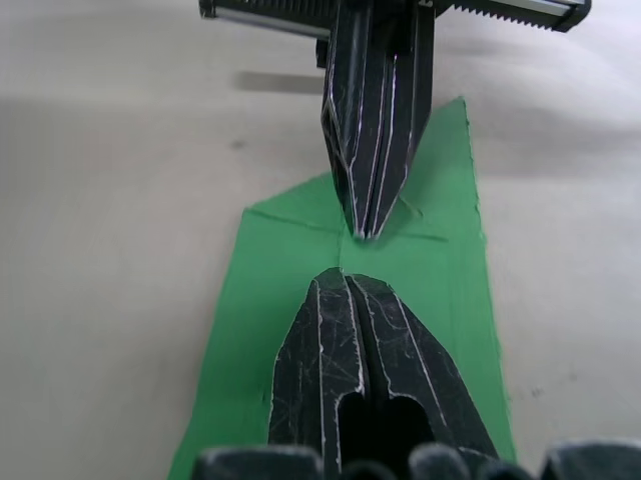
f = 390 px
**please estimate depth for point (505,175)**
Roughly 116 mm from the viewpoint.

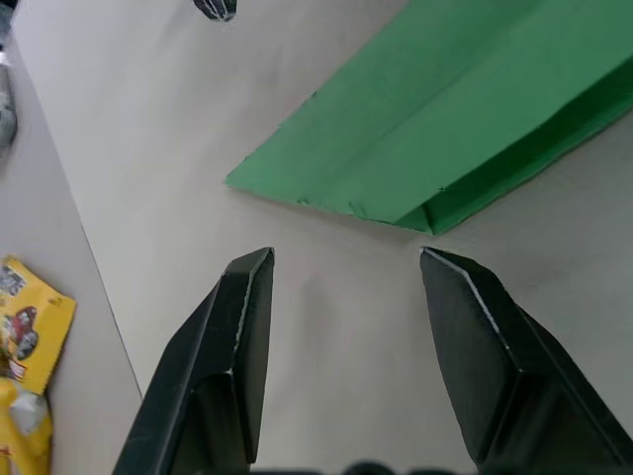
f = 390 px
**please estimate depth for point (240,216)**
Roughly 156 mm from the viewpoint.

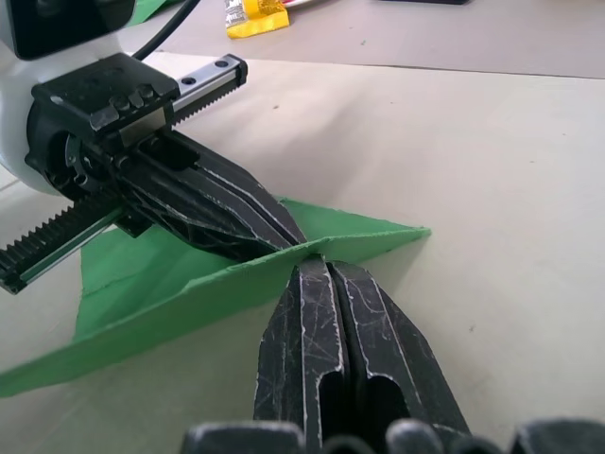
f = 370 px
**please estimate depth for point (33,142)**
Roughly 127 mm from the viewpoint.

